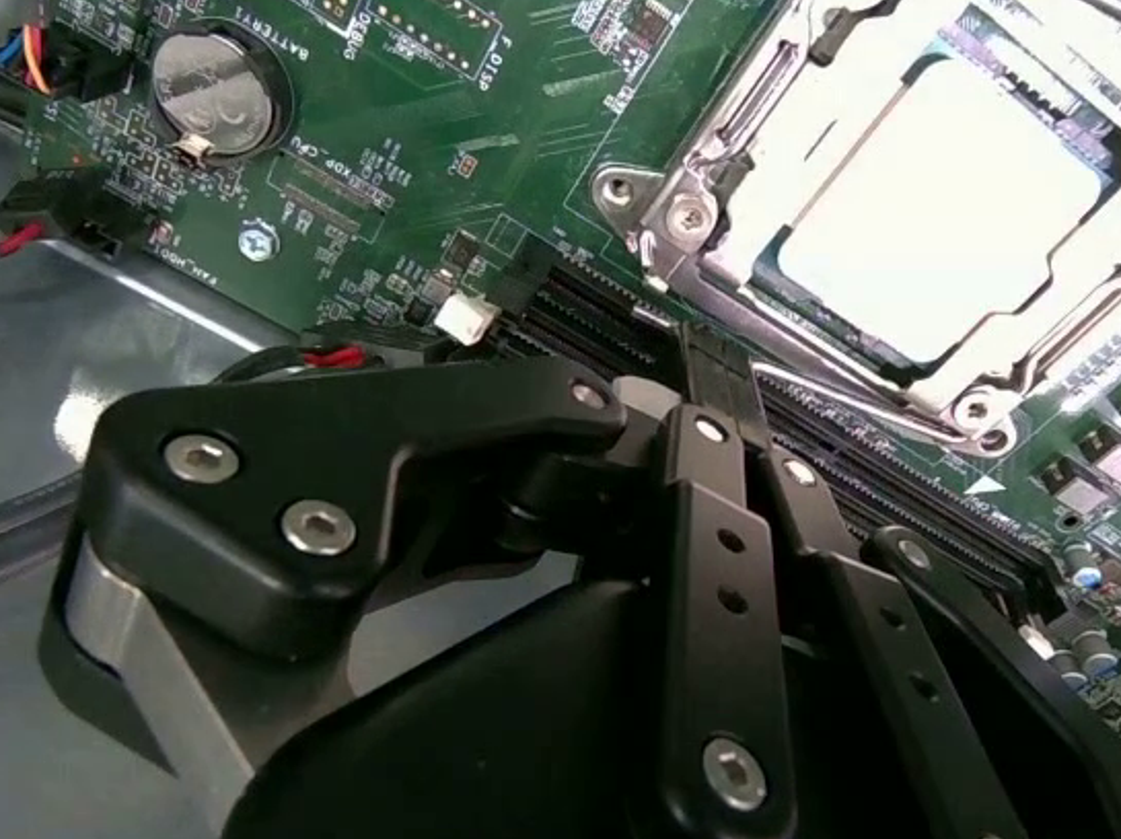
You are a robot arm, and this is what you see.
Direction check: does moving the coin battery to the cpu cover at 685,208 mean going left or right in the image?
Right
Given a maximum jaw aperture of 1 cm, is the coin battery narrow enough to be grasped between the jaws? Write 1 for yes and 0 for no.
0
